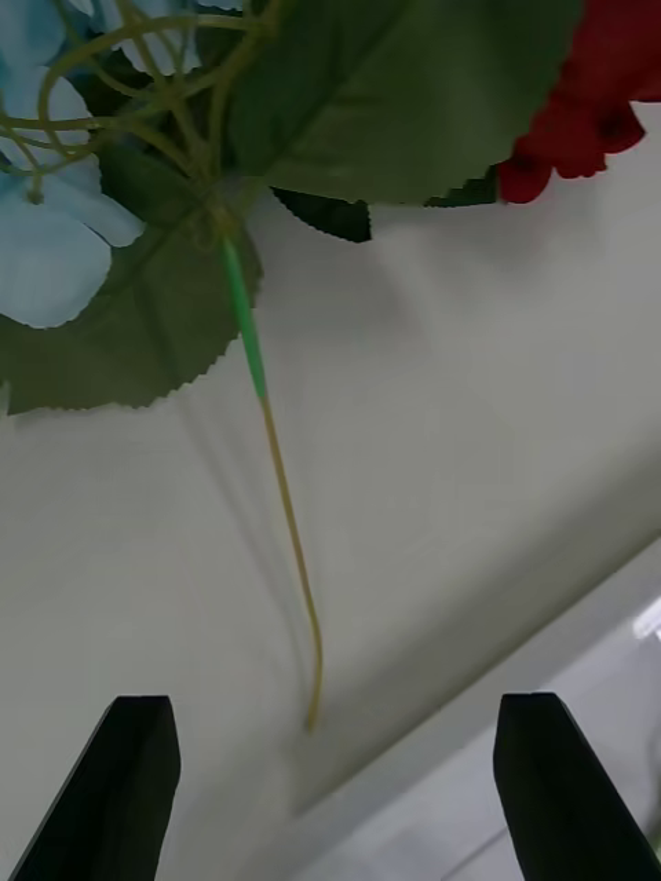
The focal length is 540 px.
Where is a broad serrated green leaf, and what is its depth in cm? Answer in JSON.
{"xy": [409, 102], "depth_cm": 14.0}
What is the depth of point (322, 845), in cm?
19.6
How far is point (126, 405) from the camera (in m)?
0.203
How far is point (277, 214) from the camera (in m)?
0.203
